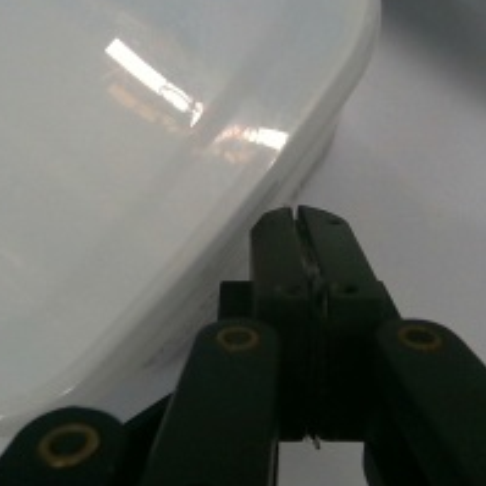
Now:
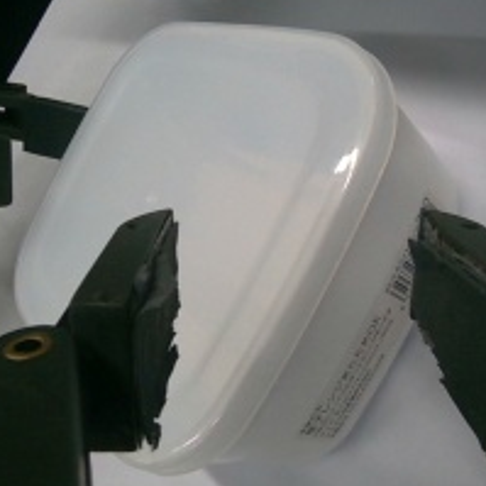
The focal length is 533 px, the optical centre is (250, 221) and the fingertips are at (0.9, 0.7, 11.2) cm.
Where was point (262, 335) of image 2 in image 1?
[147, 288]
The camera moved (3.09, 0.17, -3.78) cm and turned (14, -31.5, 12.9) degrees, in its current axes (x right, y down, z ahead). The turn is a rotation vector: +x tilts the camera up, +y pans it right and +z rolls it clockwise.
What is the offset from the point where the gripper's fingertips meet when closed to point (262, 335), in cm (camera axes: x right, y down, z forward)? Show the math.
Same point in image 1: (147, 288)
Lens distortion: small
Without the rotation = (147, 288) rotated by (-14, 31.5, -12.9) degrees = (490, 426)
Shift in x = 490 − 262 = 228 px
Pixels from centre = 490 − 250 = 240 px
Depth = (focal length × move right − pixels from centre × move ahead) ÷ shift = (533 × 3.09 − 240 × (-3.78)) ÷ 228 = (1646.97 − (-907.2)) ÷ 228 = 2554.17 ÷ 228 = 11.2 cm
Right of the camera = (x − centre x) × depth ÷ focal length = (262 − 250) × 11.2 ÷ 533 = 0.3 cm
Down from the camera = (y − centre y) × depth ÷ focal length = (335 − 221) × 11.2 ÷ 533 = 2.4 cm
From the fingertips = (right, down, depth) − fingertips = (0.3, 2.4, 11.2) − (0.9, 0.7, 11.2) = (-0.6, 1.7, 0.0) cm
Between the fingers? maybe
